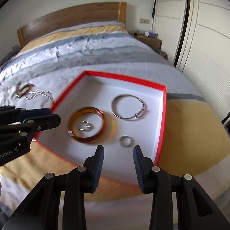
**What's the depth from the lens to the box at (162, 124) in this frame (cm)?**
about 16.5 cm

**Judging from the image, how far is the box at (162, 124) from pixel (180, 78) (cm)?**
about 26.0 cm

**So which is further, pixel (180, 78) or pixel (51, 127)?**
pixel (180, 78)

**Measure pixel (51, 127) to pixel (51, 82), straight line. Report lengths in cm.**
about 23.9 cm

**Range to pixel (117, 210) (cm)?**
about 10.7 cm

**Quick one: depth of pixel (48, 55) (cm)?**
about 54.8 cm

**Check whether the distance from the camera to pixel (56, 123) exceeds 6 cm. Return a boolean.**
true

